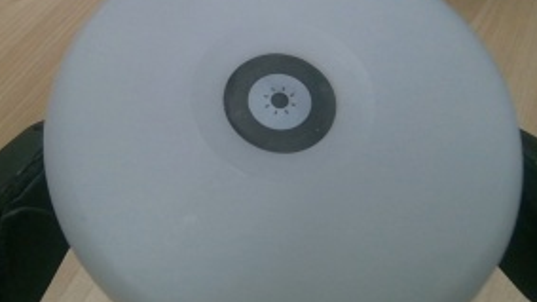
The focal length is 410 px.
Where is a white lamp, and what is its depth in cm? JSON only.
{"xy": [283, 137], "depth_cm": 6.2}
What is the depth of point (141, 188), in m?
0.06
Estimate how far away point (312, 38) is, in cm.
6.9
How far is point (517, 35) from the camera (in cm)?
22.5
